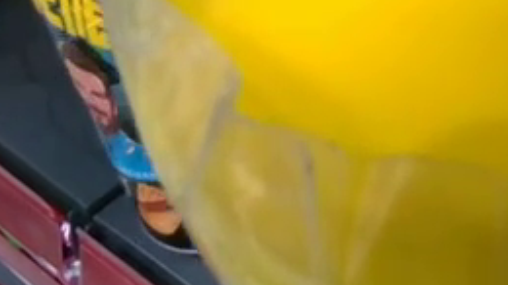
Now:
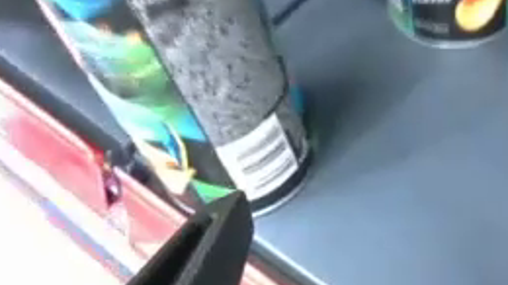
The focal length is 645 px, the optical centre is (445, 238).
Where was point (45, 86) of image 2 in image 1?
[15, 151]
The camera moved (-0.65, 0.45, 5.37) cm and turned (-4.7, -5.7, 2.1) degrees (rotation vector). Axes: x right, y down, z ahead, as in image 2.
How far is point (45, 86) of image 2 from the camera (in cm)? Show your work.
In image 1: (15, 151)
Lens distortion: small
With the camera's turn undone = (15, 151) rotated by (4.7, 5.7, -2.1) degrees = (94, 117)
Shift in x = 94 - 45 = 49 px
Pixels from centre = 94 - 445 = -351 px
Depth = (focal length * move right - pixels from centre * move ahead) / shift = (645 * (-0.65) - (-351) * 5.37) / 49 = (-419.25 - (-1884.87)) / 49 = 1465.62 / 49 = 29.9 cm
